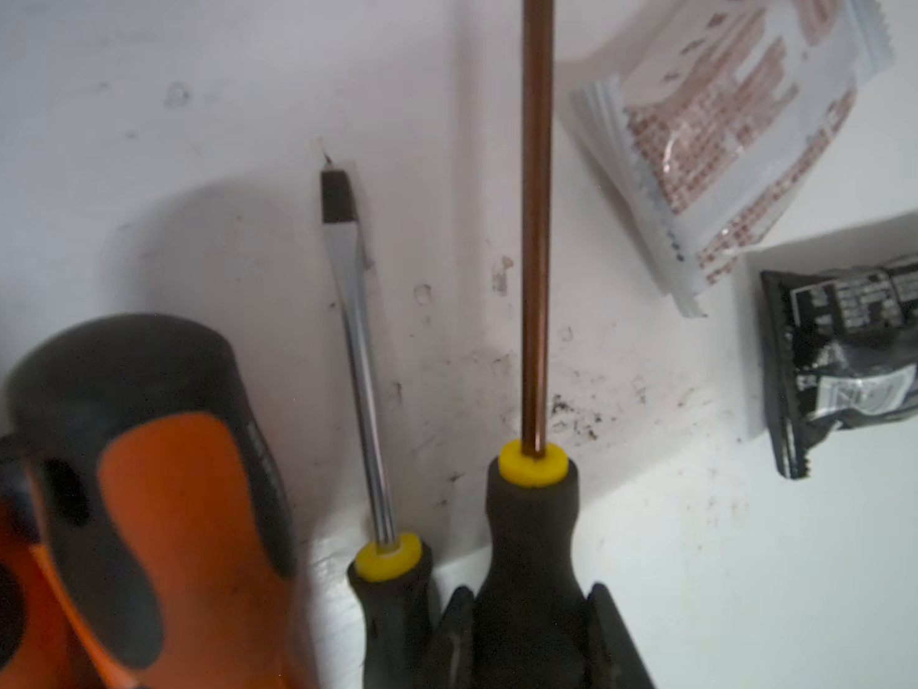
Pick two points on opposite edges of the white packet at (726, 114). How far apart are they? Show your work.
Physical size ≈ 4.2 cm
Opposite edges: (645, 50), (805, 177)
Size in the image = √((805 - 645)² + (177 - 50)²) = 204 px
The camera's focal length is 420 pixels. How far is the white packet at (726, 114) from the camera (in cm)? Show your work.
Depth = focal length × physical size / size in the image = 420 × 4.2 / 204 = 8.6 cm
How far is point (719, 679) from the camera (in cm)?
14.9
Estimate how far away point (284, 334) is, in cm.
8.3
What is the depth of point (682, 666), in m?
0.14
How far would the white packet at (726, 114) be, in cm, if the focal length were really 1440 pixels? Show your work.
Depth = focal length × physical size / size in the image = 1440 × 4.2 / 204 = 29.6 cm
